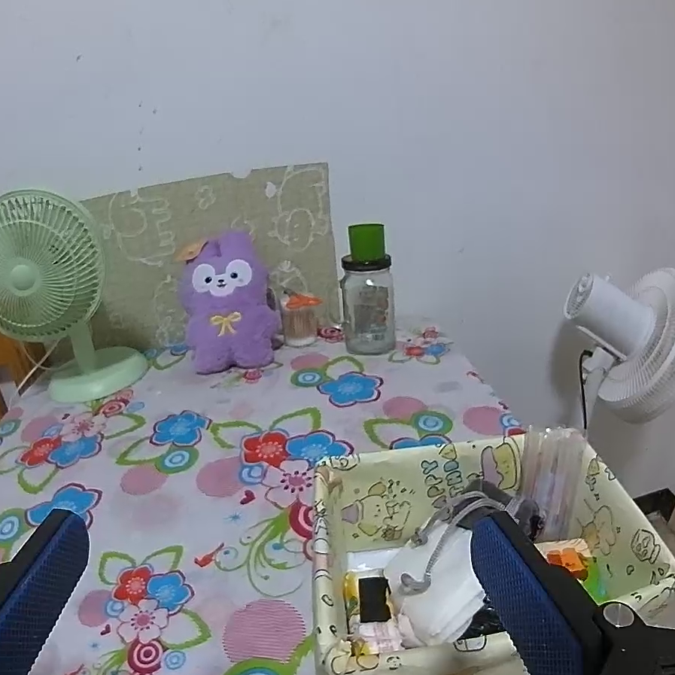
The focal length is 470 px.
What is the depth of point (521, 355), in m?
0.828
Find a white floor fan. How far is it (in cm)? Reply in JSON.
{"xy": [648, 333], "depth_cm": 59.0}
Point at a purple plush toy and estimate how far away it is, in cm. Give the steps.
Position in the image: (229, 326)
Edges: (184, 308), (266, 295)
Apparent size = √((266 − 184)² + (308 − 295)²) = 83 px
Real size ≈ 12.5 cm
Depth = focal length × real size / apparent size = 470 × 12.5 / 83 = 70.8 cm
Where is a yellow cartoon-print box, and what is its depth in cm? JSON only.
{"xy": [372, 500], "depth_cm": 30.5}
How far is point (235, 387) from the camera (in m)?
0.629
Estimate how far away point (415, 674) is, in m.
0.160
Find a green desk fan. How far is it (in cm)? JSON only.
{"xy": [33, 272], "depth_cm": 51.8}
